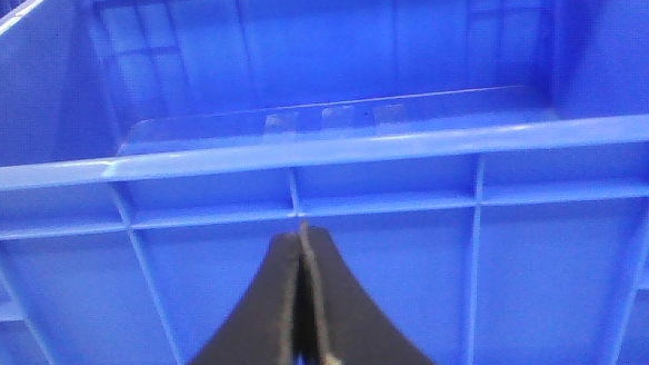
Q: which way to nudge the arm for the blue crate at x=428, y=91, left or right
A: right
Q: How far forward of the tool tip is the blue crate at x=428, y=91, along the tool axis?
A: 39.2 cm
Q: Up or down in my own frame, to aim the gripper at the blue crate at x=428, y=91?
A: down
